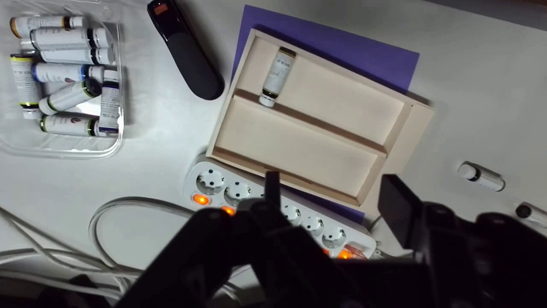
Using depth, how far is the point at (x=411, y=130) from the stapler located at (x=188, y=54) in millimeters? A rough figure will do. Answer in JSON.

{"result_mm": 329}

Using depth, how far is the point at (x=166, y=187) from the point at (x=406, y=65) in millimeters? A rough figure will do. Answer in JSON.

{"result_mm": 398}

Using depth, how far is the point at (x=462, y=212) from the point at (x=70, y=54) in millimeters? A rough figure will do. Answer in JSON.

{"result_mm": 646}

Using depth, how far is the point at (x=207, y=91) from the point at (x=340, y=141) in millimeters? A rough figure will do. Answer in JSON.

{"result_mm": 211}

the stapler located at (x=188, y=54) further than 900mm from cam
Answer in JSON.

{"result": false}

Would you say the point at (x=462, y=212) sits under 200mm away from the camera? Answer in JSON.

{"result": false}

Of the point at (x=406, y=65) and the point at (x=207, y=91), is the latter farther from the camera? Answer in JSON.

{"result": false}

